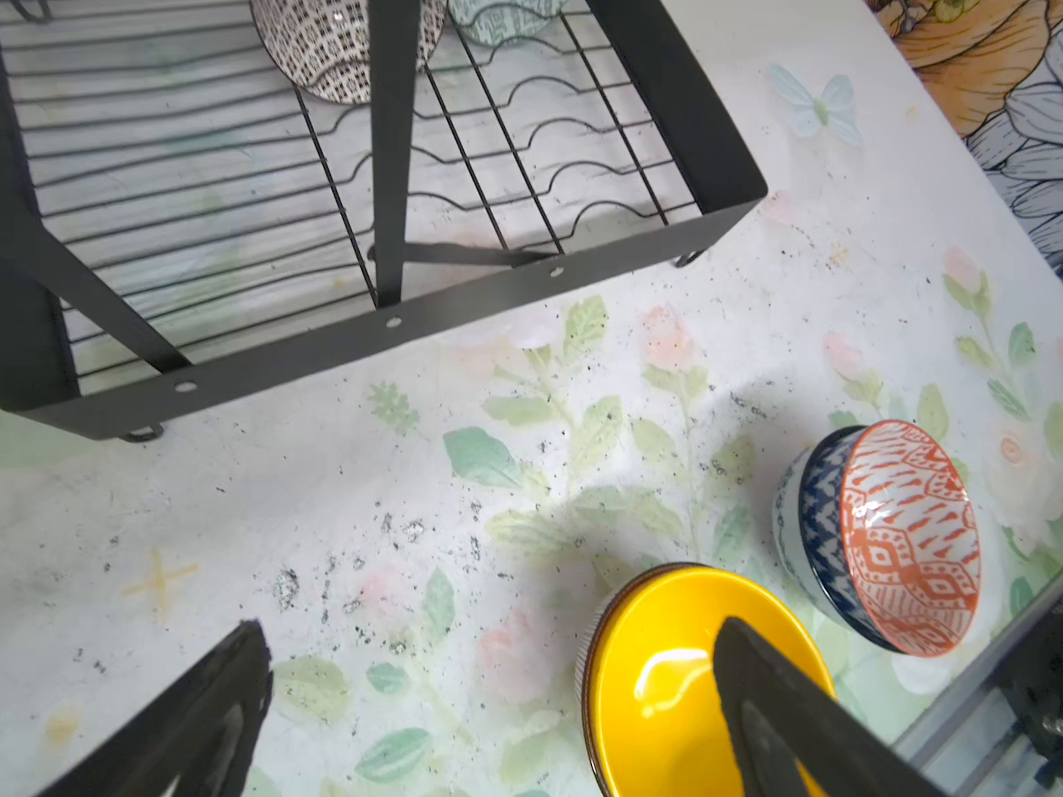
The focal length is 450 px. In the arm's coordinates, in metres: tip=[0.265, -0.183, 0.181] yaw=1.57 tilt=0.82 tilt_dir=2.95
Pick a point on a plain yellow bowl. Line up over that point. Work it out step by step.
Plain yellow bowl: at (656, 734)
Where the gripper would land: (428, 593)
Offset right in the image ≈ 0.111 m
Offset up in the image ≈ -0.060 m
Image right, in the arm's axes = (cos(yaw), sin(yaw)) = (cos(1.57), sin(1.57)) = (0.001, 1.000)
Image up, in the arm's axes = (-sin(yaw), cos(yaw)) = (-1.000, 0.001)
Move = offset right * image right + offset up * image up = 0.111 * (0.001, 1.000) + (-0.060) * (-1.000, 0.001) = (0.060, 0.111) m
New position = tip + move = (0.265, -0.183) + (0.060, 0.111) = (0.325, -0.072) m
Distance to move = sqrt(0.060^2 + 0.111^2) = 0.126 m
Lined up before moving (within 0.02 m)? 0.126 >= 0.02, so no
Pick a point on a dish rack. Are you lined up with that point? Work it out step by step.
Dish rack: at (197, 220)
Where the gripper would land: (428, 593)
Offset right in the image ≈ -0.146 m
Offset up in the image ≈ 0.199 m
Image right, in the arm's axes = (cos(yaw), sin(yaw)) = (cos(1.57), sin(1.57)) = (0.001, 1.000)
Image up, in the arm's axes = (-sin(yaw), cos(yaw)) = (-1.000, 0.001)
Move = offset right * image right + offset up * image up = -0.146 * (0.001, 1.000) + 0.199 * (-1.000, 0.001) = (-0.199, -0.146) m
New position = tip + move = (0.265, -0.183) + (-0.199, -0.146) = (0.066, -0.329) m
Distance to move = sqrt((-0.199)^2 + (-0.146)^2) = 0.247 m
Lined up (within 0.02 m)? 0.247 >= 0.02, so no
